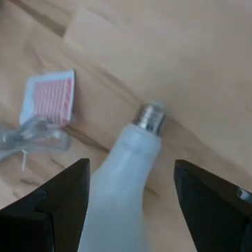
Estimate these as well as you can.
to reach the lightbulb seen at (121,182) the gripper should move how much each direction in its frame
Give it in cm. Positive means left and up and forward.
0.4, -3.2, 3.3
